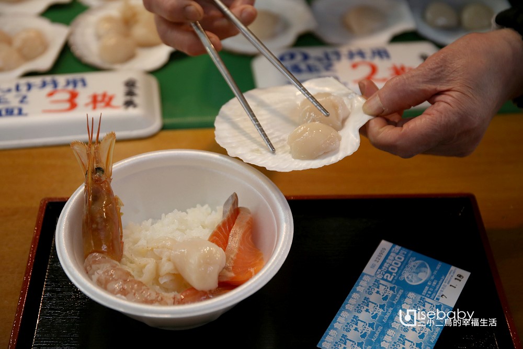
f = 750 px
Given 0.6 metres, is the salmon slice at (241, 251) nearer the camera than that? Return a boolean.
true
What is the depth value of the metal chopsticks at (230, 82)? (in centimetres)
51.0 centimetres
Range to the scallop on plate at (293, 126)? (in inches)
20.8 inches
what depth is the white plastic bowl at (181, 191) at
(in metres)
0.516 metres
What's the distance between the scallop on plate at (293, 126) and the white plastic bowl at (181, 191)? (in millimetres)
91 millimetres
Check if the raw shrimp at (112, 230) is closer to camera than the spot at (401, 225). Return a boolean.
true
